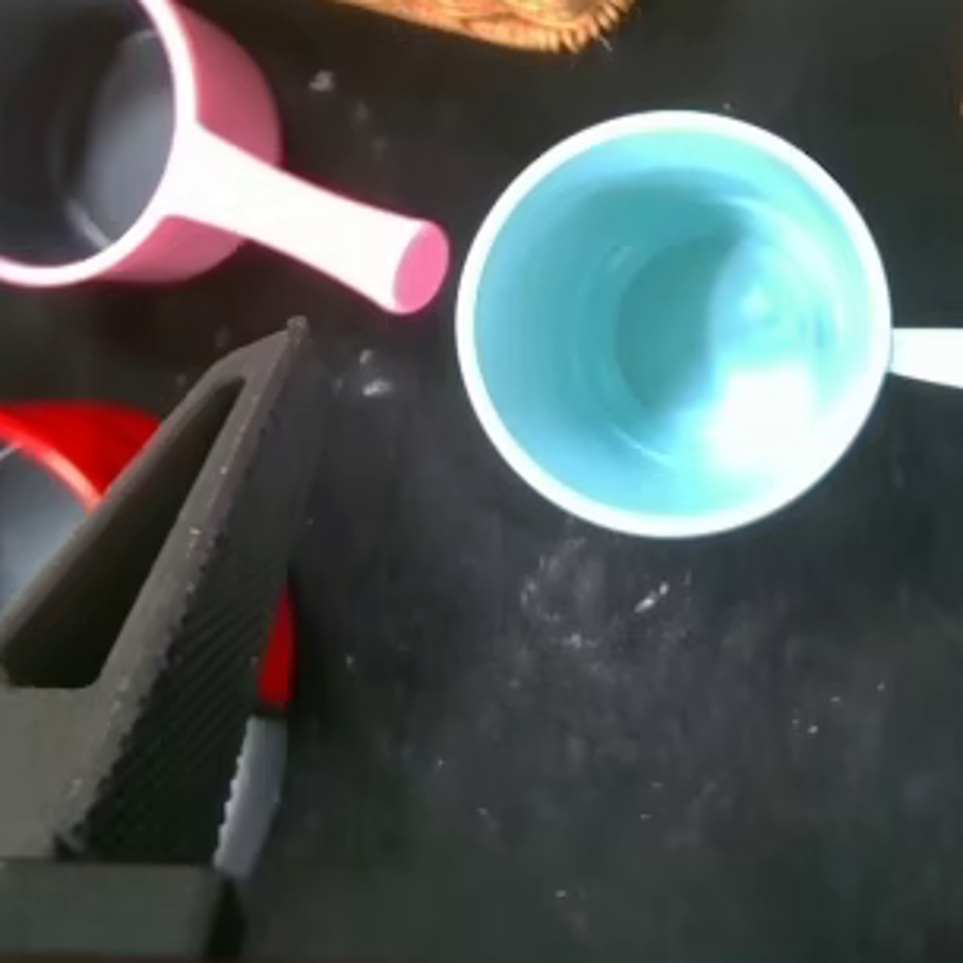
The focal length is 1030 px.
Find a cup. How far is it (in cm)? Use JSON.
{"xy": [680, 317], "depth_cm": 27.9}
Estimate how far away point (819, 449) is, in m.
0.186
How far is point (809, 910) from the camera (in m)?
0.288
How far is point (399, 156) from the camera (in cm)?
29.7
